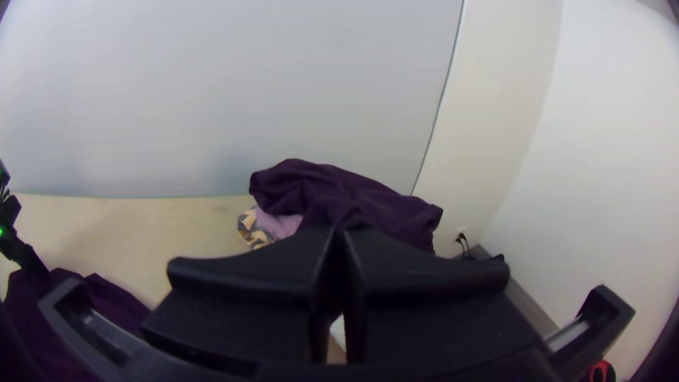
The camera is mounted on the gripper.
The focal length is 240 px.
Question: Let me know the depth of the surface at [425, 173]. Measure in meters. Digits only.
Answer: 0.802

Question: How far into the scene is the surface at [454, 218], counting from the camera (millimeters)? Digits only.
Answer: 1095

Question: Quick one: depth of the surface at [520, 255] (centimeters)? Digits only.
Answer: 123.8

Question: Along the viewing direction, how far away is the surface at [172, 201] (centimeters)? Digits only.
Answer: 41.4

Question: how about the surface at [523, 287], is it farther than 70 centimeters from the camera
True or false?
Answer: true

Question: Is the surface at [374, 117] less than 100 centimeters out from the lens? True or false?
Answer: true

